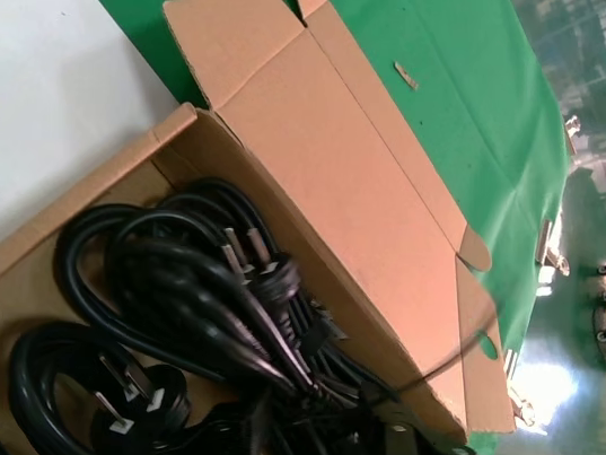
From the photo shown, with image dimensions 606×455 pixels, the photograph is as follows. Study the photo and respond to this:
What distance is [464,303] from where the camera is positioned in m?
0.346

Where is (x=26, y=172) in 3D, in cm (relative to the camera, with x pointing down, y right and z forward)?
(-2.3, -11.6, 18.2)

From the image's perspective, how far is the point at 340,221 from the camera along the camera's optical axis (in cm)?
23.5

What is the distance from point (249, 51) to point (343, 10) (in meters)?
0.165

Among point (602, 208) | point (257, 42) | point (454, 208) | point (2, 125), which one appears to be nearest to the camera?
point (2, 125)

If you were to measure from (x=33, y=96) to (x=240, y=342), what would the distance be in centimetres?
14.2

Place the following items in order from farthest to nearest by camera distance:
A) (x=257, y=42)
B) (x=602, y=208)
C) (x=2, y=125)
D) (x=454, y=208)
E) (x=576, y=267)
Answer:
(x=602, y=208)
(x=576, y=267)
(x=454, y=208)
(x=257, y=42)
(x=2, y=125)

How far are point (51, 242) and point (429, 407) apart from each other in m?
0.212

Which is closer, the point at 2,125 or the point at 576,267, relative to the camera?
the point at 2,125

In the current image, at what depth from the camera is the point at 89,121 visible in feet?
0.668

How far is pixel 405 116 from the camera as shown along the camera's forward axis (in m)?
0.396

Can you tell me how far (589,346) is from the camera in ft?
9.446

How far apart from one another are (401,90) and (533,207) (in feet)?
0.893

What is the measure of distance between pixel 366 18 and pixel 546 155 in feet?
1.244

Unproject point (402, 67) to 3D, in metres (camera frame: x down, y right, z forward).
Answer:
(-0.147, 0.091, 0.407)

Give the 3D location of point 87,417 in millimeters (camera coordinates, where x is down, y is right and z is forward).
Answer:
(76, -86, 173)

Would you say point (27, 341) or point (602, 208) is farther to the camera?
point (602, 208)

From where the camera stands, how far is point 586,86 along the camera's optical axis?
4.125 meters

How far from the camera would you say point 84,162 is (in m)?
0.199

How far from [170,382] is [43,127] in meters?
0.125

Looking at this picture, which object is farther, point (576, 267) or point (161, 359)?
point (576, 267)

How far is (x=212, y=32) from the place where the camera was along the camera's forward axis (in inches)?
8.32

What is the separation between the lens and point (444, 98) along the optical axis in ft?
1.480
